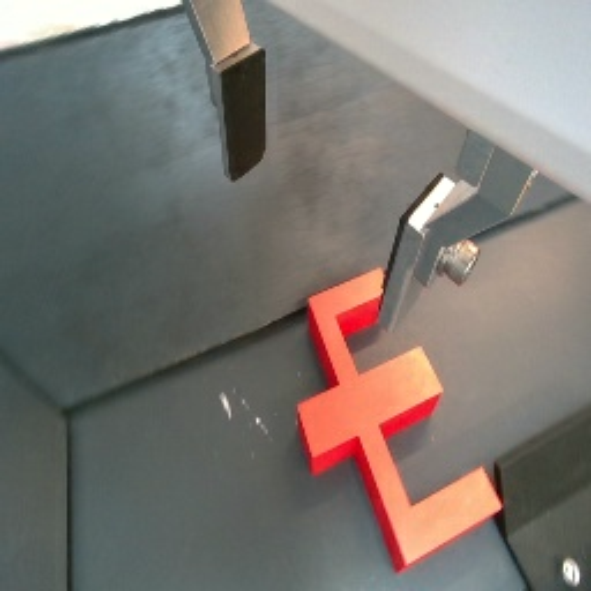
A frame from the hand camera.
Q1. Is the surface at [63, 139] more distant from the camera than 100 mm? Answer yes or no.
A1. yes

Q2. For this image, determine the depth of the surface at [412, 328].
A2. ~313 mm

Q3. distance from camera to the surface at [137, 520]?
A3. ~251 mm

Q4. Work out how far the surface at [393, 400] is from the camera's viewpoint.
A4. ~252 mm

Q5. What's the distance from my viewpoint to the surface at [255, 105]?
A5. ~157 mm

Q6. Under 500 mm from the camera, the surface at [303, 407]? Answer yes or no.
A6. yes

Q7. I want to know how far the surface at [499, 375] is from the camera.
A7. ~290 mm

